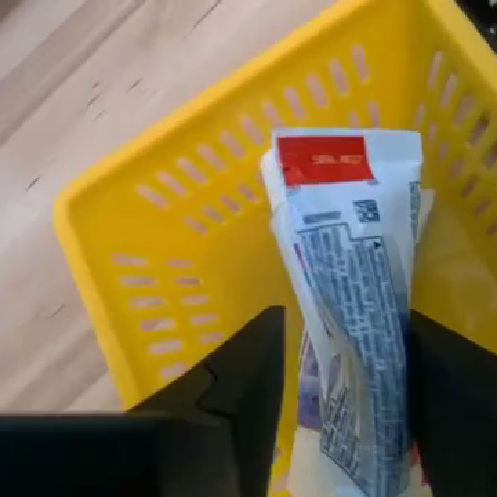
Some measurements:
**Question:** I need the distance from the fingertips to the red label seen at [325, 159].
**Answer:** 4.3 cm

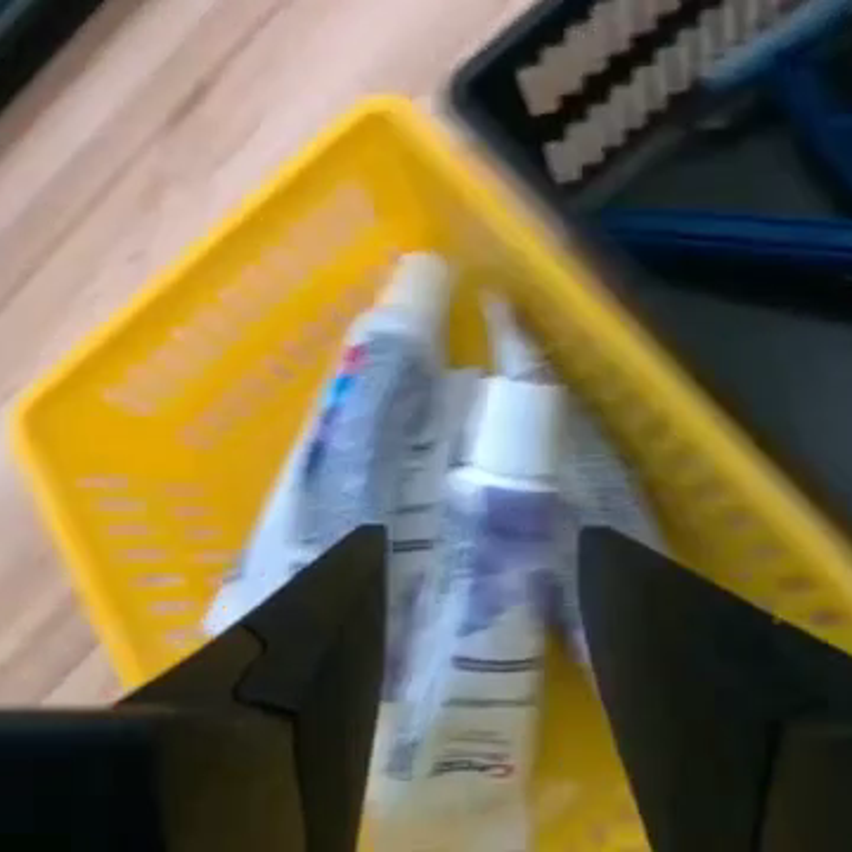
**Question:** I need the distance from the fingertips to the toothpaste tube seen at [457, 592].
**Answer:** 4.0 cm

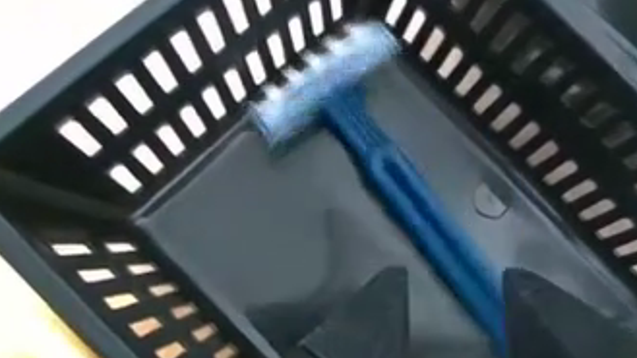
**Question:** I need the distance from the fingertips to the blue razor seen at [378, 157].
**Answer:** 6.4 cm

